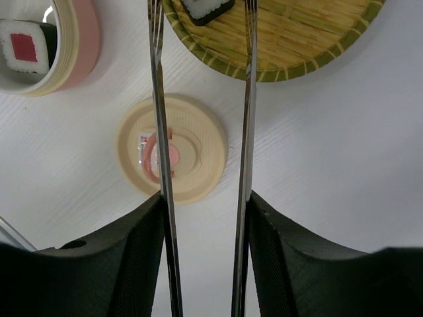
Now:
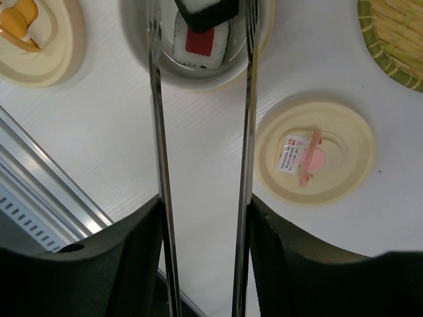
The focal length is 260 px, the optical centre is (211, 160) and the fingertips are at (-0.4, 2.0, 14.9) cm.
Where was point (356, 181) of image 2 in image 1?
[215, 176]
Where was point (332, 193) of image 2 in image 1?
[198, 189]
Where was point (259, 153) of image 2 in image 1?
[120, 152]
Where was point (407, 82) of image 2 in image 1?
[226, 71]
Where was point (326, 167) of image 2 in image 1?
[183, 163]
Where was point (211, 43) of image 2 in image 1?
[33, 49]
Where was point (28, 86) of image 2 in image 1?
out of view
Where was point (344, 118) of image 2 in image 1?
[188, 112]
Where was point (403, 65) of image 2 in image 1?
[221, 55]
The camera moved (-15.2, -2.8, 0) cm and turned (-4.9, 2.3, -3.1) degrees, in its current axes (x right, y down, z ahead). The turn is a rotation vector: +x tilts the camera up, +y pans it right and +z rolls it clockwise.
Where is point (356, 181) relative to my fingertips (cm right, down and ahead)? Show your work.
Match in image 1: (215, 176)
Lens distortion: small
Without the rotation = (215, 176) rotated by (4.9, -2.3, 3.1) degrees = (204, 154)
Disparity in x = 204 - 356 = -152 px
Pixels from centre = 204 - 211 = -7 px
Depth = (focal length * move right - pixels from centre * move ahead) / disparity = (260 * (-15.2) - (-7) * 0) / (-152) = (-3952 - 0) / (-152) = -3952 / (-152) = 26.0 cm
Right of the camera ~ 14.7 cm
Down from the camera ~ 2.1 cm
From the fingertips = (right, down, depth) - fingertips = (14.7, 2.1, 26.0) - (-0.4, 2.0, 14.9) = (15.1, 0.1, 11.1) cm
Would closing now pinch that exact spot? no
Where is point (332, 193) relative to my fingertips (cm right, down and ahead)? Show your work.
Match in image 1: (198, 189)
Lens distortion: small
Without the rotation = (198, 189) rotated by (4.9, -2.3, 3.1) degrees = (187, 166)
Disparity in x = 187 - 332 = -145 px
Pixels from centre = 187 - 211 = -24 px
Depth = (focal length * move right - pixels from centre * move ahead) / disparity = (260 * (-15.2) - (-24) * 0) / (-145) = (-3952 - 0) / (-145) = -3952 / (-145) = 27.3 cm
Right of the camera = (x - centre x) * depth / focal length = (332 - 211) * 27.3 / 260 = 12.7 cm
Down from the camera = (y - centre y) * depth / focal length = (193 - 160) * 27.3 / 260 = 3.5 cm
From the fingertips = (right, down, depth) - fingertips = (12.7, 3.5, 27.3) - (-0.4, 2.0, 14.9) = (13.1, 1.5, 12.4) cm
Would closing now pinch that exact spot? no
